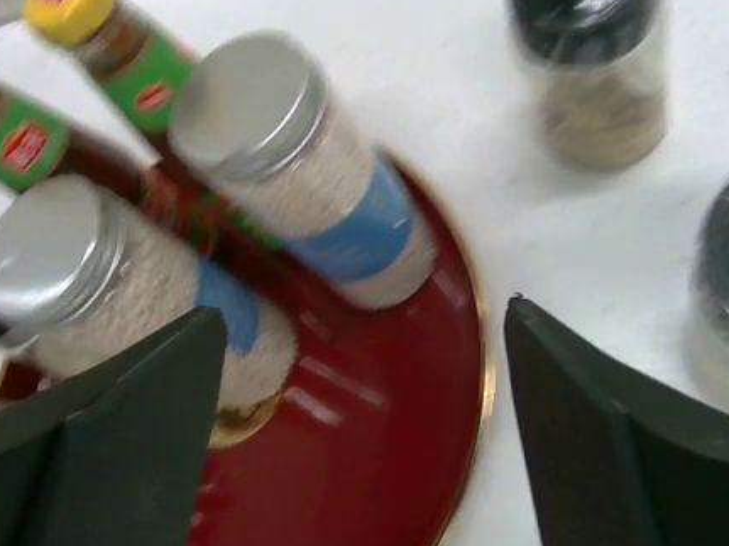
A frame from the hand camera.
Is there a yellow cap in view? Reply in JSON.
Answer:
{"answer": "yes"}
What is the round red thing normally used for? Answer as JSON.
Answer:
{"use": "holding or carrying items"}
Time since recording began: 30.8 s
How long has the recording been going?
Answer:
The recording has been going for 30.8 s.
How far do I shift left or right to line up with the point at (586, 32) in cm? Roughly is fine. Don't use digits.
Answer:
Eight centimetres to the right.
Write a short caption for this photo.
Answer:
Shakers and sauce bottles stand on a round red tray, with more dark-lidded containers on the white surface beside it.
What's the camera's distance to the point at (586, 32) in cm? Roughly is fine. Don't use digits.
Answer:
Twenty-five centimetres.
